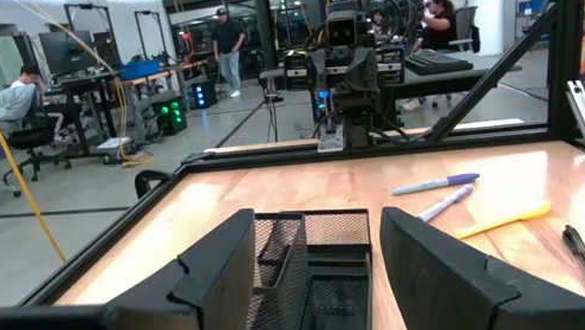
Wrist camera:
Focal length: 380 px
point <39, 245> depth estimate: 2.4 m.
distance to point <115, 72> minus distance to point <10, 233>: 1.6 m.
distant one of point <357, 298>, point <167, 104>: Point <167, 104>.
farther item, point <93, 192> vs point <33, 92>: Point <33, 92>.
